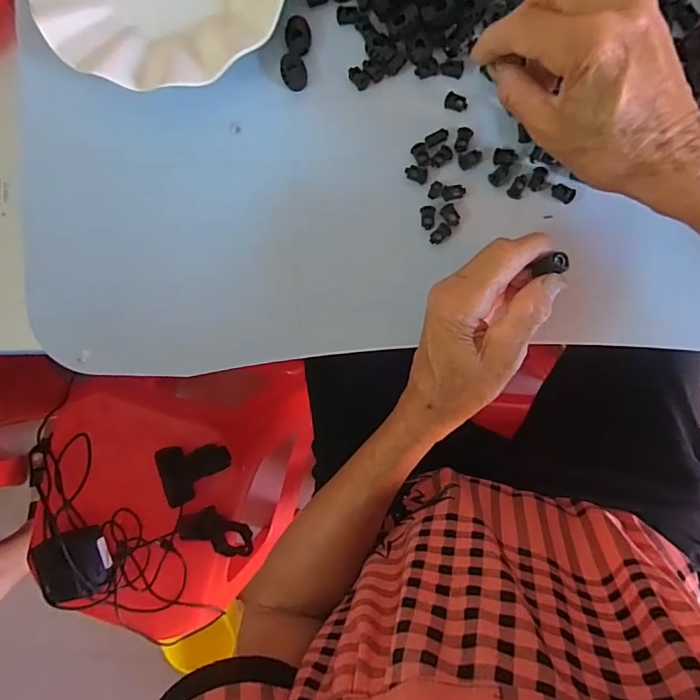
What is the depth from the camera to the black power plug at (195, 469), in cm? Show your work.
Opposite edges: (154, 459), (231, 459)
Real size across the view ~ 9.6 cm
Size in pixels = 231 - 154 = 77 px
Focal length ~ 490 px
Distance from the camera = focal length * real size / size in pixels = 490 * 9.6 / 77 = 61.1 cm
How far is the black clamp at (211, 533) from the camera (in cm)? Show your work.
Opposite edges: (180, 517), (253, 545)
Real size across the view ~ 10.0 cm
Size in pixels = sqrt((253 - 180)**2 + (545 - 517)**2) = 78 px
Distance from the camera = focal length * real size / size in pixels = 490 * 10.0 / 78 = 62.8 cm
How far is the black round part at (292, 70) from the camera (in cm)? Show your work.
Opposite edges: (286, 53), (300, 90)
Real size across the view ~ 2.7 cm
Size in pixels = sqrt((300 - 286)**2 + (90 - 53)**2) = 40 px
Distance from the camera = focal length * real size / size in pixels = 490 * 2.7 / 40 = 33.1 cm
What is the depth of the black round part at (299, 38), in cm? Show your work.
Opposite edges: (298, 15), (298, 55)
Real size across the view ~ 2.7 cm
Size in pixels = 55 - 15 = 40 px
Distance from the camera = focal length * real size / size in pixels = 490 * 2.7 / 40 = 33.1 cm
